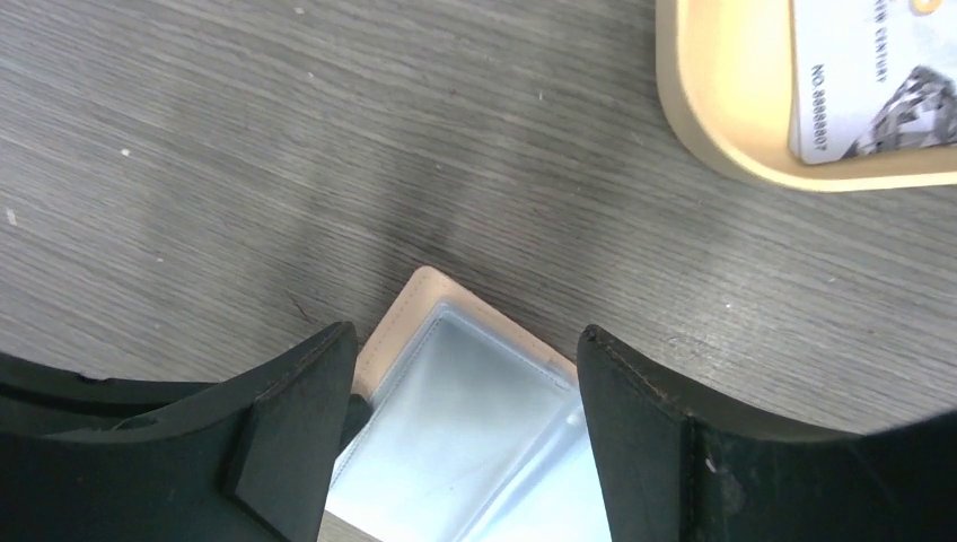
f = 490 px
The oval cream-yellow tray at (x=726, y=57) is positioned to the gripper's right.
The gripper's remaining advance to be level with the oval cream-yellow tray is 0.065 meters.
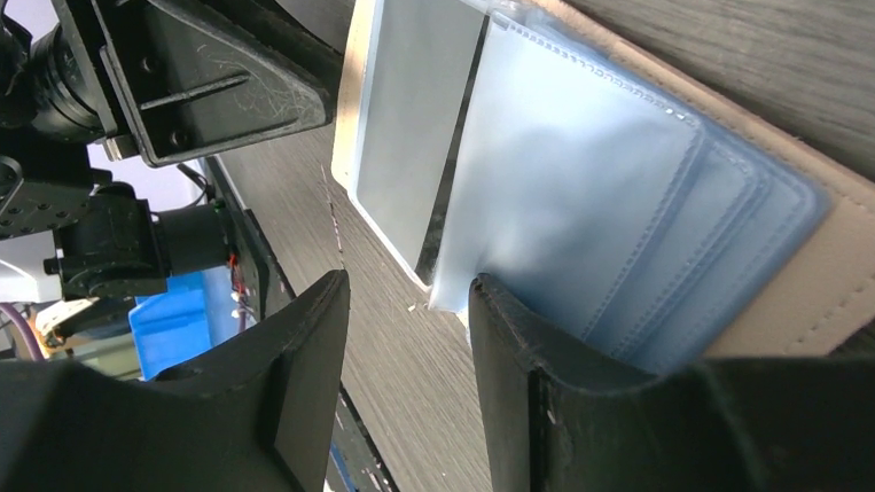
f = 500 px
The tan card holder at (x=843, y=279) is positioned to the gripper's right.
